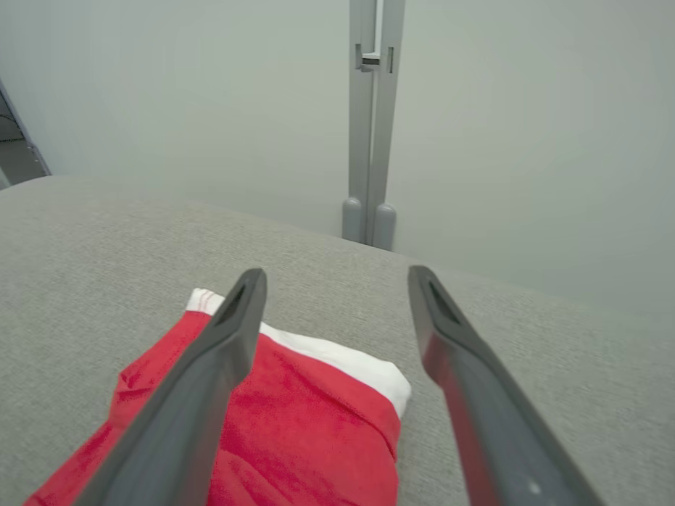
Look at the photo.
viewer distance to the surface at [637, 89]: 43.9 cm
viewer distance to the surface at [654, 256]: 54.7 cm
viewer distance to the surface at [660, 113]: 44.3 cm
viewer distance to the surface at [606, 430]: 22.8 cm
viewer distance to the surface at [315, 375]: 19.9 cm
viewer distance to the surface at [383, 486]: 16.7 cm
